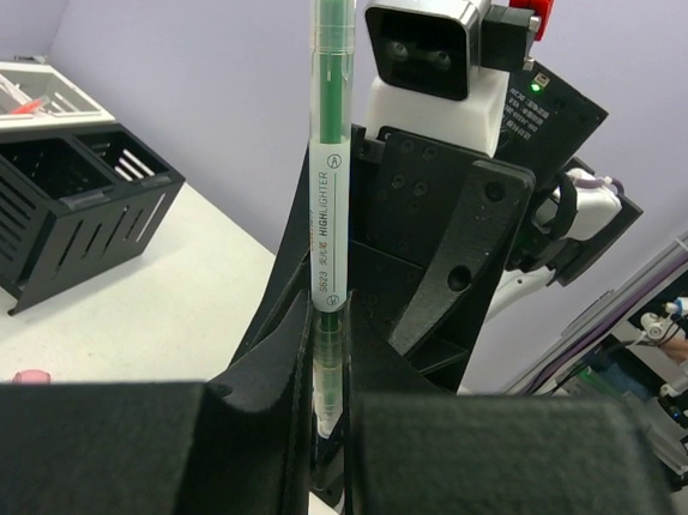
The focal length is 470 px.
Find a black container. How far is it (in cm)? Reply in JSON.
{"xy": [65, 204], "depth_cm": 40.0}
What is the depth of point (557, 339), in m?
0.771
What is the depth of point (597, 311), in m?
0.726
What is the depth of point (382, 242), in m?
0.198
